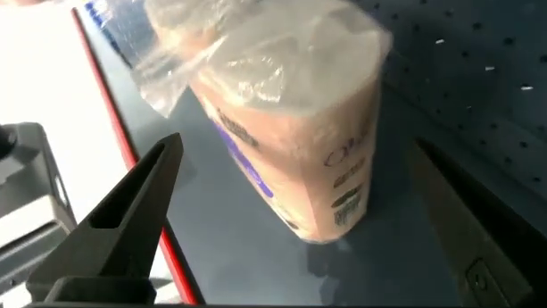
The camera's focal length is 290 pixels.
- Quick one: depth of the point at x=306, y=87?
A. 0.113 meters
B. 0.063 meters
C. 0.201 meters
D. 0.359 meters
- A
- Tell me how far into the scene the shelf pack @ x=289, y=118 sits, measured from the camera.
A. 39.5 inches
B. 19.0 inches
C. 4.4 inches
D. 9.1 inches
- C
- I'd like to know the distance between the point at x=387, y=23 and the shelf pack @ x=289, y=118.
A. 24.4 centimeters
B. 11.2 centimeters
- A
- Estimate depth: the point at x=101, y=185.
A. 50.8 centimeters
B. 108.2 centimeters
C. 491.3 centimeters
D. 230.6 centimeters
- A
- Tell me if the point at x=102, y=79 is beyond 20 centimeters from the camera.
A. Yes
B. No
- A
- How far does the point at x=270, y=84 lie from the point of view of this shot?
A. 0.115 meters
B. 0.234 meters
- A
